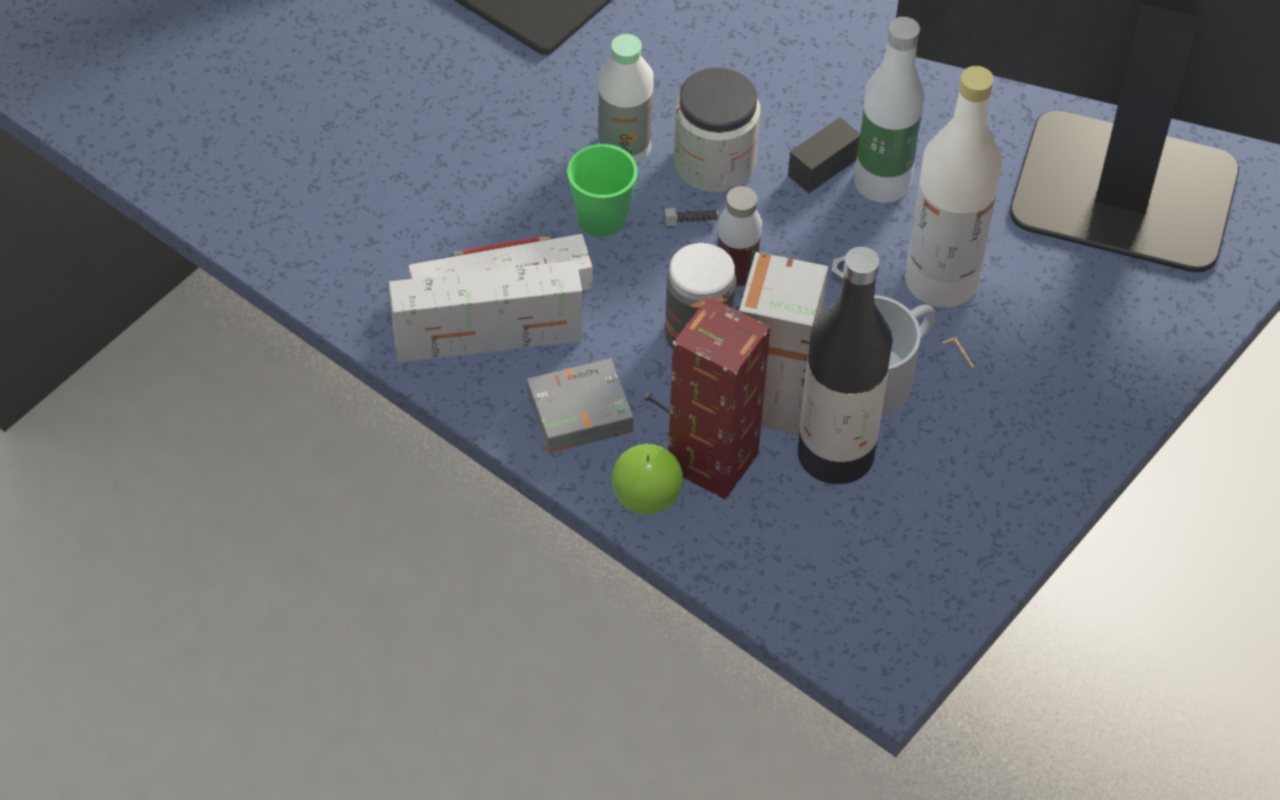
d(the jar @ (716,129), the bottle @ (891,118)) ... 0.18 m
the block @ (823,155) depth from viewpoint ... 2.79 m
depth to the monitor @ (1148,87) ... 2.65 m
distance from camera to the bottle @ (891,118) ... 2.70 m
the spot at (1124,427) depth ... 2.65 m
